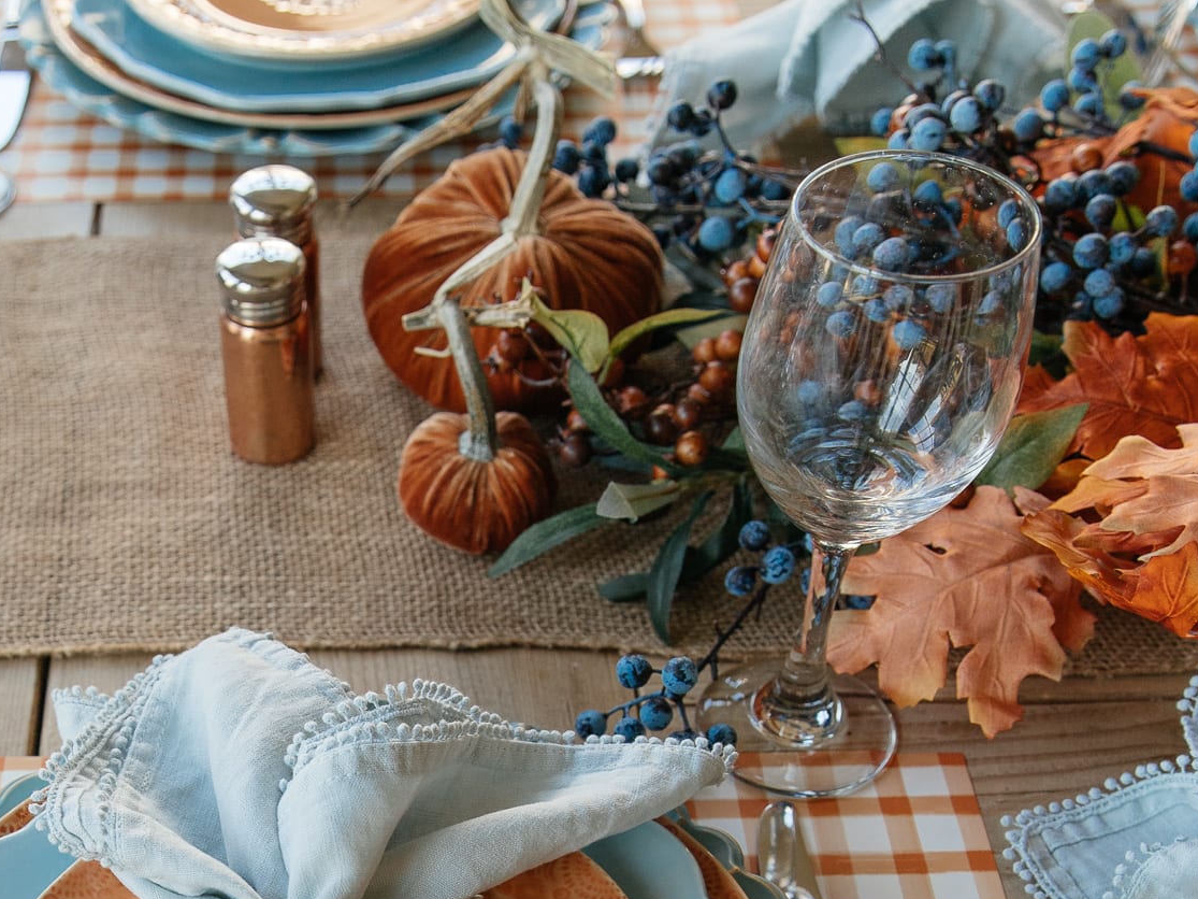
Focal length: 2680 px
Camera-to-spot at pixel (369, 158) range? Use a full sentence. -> From the viewpoint of this photo, the spot at pixel (369, 158) is 4.5 ft away.
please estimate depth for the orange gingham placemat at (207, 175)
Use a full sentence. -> The scene depth at the orange gingham placemat at (207, 175) is 4.5 ft.
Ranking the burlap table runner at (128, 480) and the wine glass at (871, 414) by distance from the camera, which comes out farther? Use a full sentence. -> Of the burlap table runner at (128, 480) and the wine glass at (871, 414), the one with the larger depth is the burlap table runner.
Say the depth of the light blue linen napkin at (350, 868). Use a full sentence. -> The light blue linen napkin at (350, 868) sits 2.8 ft from the camera.
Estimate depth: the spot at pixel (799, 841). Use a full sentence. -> The scene depth at the spot at pixel (799, 841) is 3.2 ft.
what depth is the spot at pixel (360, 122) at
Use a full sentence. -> The spot at pixel (360, 122) lies at roughly 4.4 ft from the camera.
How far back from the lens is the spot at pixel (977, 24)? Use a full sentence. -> The depth of the spot at pixel (977, 24) is 4.2 ft.
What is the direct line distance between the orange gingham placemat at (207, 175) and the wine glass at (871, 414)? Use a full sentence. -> The segment joining the orange gingham placemat at (207, 175) and the wine glass at (871, 414) has a length of 1.8 ft.
